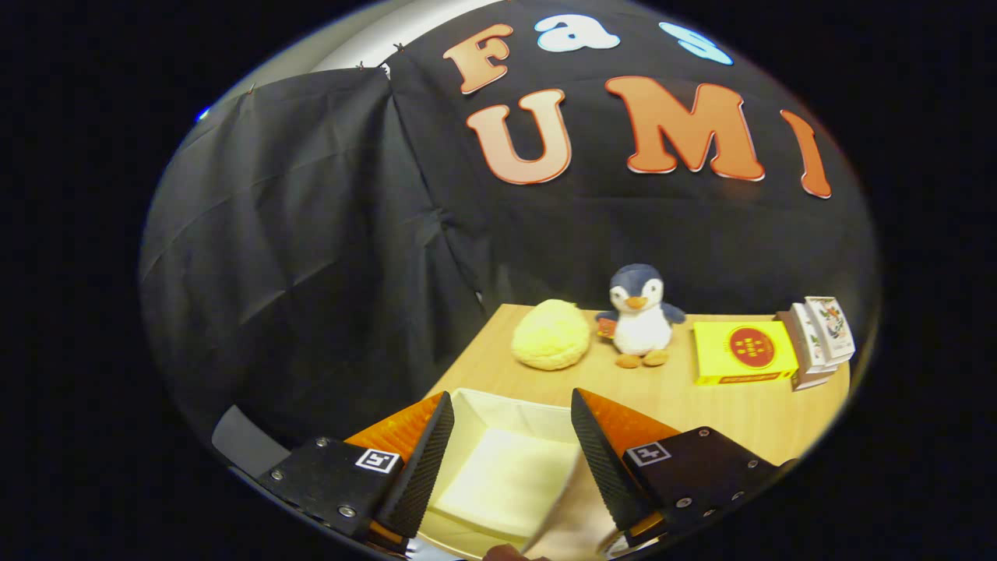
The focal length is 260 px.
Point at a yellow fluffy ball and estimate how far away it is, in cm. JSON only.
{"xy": [551, 335], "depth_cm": 47.4}
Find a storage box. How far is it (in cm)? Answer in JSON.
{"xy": [506, 460], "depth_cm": 33.1}
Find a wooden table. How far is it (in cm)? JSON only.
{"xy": [701, 405], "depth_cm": 31.9}
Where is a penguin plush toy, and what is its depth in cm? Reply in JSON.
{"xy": [639, 315], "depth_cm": 44.0}
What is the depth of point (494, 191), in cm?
78.1
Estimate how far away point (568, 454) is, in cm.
32.1
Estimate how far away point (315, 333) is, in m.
0.658
